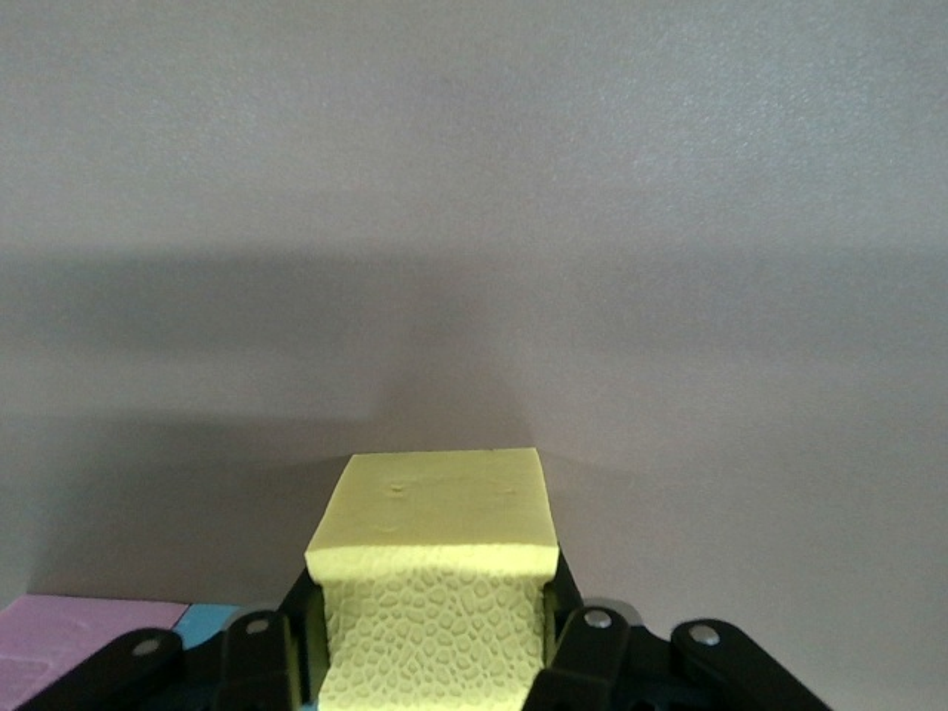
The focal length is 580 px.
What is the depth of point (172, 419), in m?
0.185
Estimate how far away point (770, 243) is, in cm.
16.4
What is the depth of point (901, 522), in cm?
18.5
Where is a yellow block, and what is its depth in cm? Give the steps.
Position in the image: (433, 551)
Edge pixels: (323, 586), (551, 578)
Size in the image = √((551 − 323)² + (586 − 578)²) = 228 px
Real size ≈ 5.2 cm
Distance from the camera = focal length × real size ÷ size in the image = 580 × 5.2 ÷ 228 = 13.2 cm
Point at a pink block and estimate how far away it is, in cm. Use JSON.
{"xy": [51, 633], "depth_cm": 19.2}
